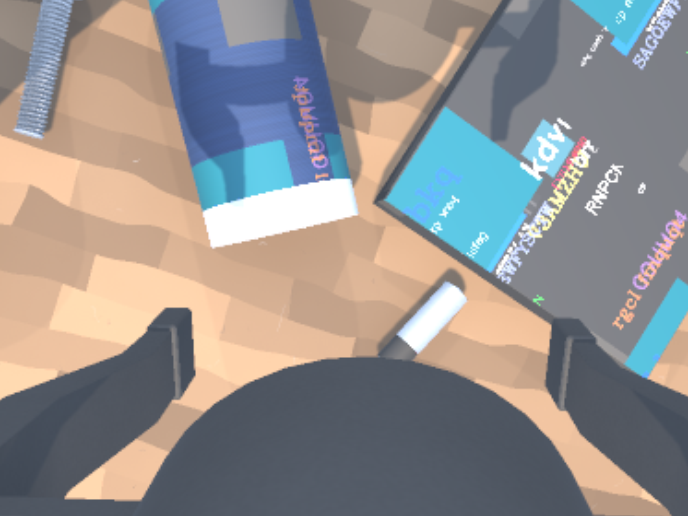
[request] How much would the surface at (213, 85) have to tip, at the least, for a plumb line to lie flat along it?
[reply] 60 deg
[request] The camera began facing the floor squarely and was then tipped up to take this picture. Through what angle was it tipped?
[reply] 10 deg
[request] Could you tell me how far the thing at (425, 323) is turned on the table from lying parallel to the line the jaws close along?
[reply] 47 deg
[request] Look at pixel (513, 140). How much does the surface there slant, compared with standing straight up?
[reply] 90 deg
